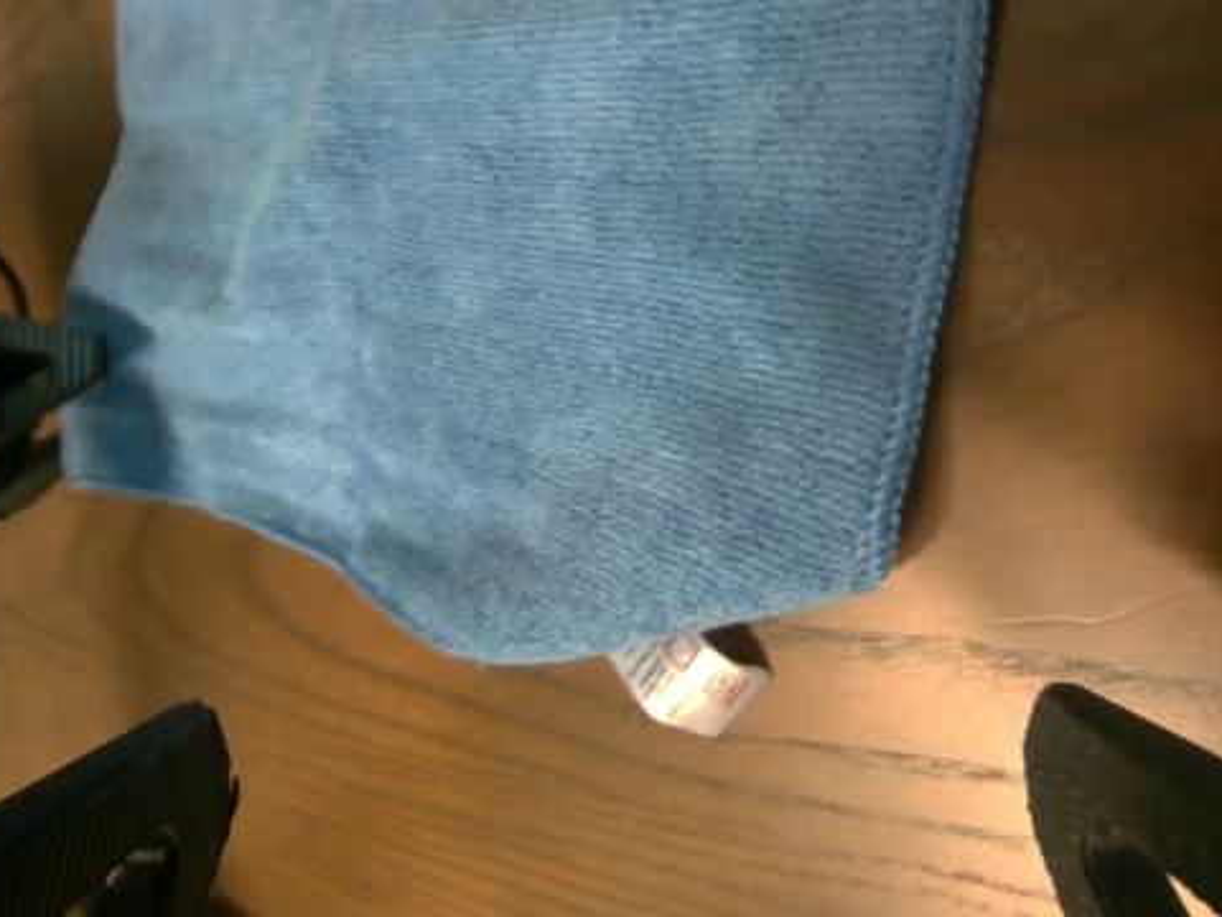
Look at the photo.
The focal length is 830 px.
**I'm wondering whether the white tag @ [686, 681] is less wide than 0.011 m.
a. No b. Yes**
a.

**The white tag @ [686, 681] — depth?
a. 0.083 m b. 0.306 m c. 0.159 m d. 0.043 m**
c.

